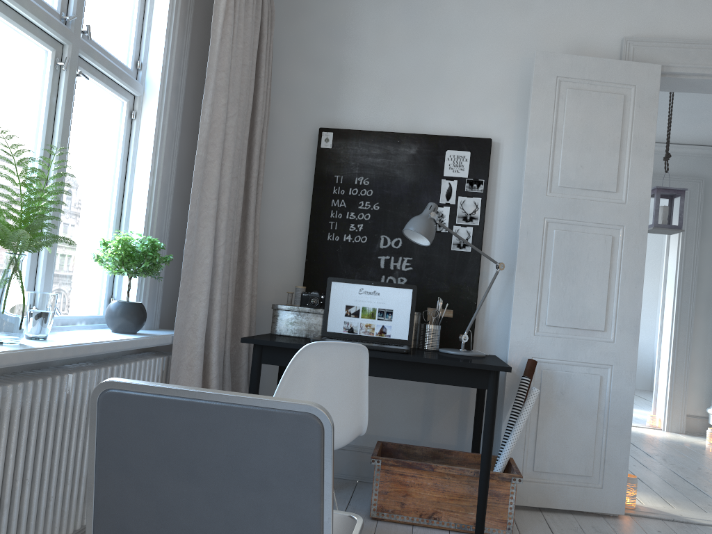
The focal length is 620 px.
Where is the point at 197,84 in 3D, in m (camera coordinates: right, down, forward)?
(-0.79, -0.96, 3.05)

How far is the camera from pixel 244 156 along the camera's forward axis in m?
3.12

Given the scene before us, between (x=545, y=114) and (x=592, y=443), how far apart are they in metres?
1.70

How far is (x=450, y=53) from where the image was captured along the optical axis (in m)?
3.42

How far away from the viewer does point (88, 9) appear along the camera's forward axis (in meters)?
2.31

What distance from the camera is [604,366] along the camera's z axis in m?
3.15

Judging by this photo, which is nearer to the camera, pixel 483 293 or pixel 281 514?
pixel 281 514

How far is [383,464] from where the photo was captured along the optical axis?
2743 millimetres

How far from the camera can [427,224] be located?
2859 millimetres

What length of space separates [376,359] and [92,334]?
114 cm

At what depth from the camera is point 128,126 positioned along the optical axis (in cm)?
263

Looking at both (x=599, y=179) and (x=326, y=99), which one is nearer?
(x=599, y=179)

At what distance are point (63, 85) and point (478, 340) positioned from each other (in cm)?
229

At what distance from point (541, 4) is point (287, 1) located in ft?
4.67

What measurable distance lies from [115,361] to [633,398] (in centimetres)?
248

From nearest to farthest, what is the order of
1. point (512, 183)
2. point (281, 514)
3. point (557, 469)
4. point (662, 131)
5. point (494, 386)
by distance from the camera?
point (281, 514) → point (494, 386) → point (557, 469) → point (512, 183) → point (662, 131)

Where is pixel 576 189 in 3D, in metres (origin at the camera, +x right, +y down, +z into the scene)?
(1.13, -0.46, 3.18)

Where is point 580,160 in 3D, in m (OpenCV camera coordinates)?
(1.16, -0.60, 3.18)

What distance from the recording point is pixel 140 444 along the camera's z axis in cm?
105

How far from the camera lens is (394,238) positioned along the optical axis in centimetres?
335

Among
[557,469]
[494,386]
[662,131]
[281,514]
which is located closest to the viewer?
[281,514]

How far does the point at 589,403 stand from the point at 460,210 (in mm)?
1197

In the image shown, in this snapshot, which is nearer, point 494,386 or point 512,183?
point 494,386
